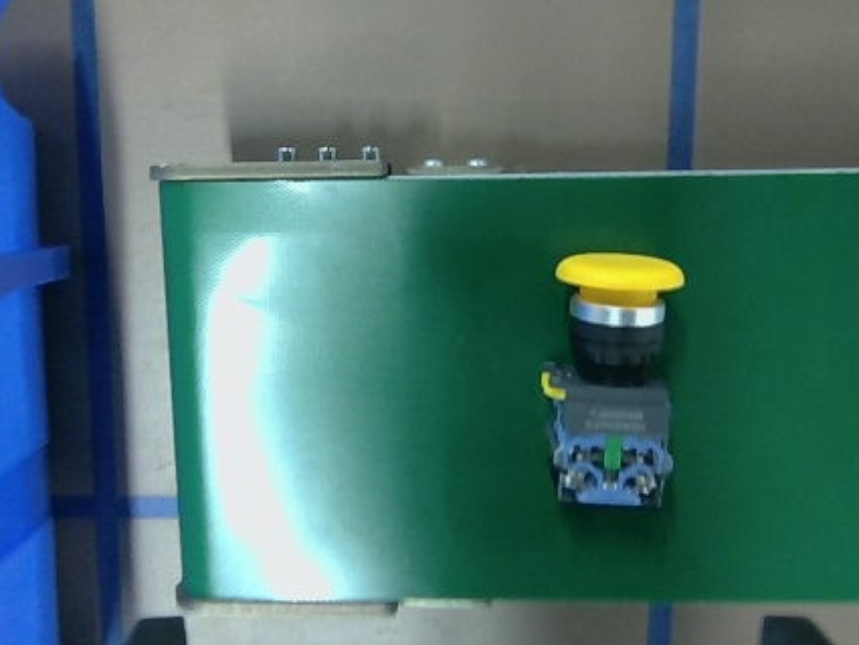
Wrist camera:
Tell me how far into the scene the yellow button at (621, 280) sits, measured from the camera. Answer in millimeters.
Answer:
303 mm or so.
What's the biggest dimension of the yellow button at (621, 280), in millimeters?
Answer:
around 40 mm
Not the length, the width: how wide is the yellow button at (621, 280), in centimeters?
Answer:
Just about 1.7 cm.
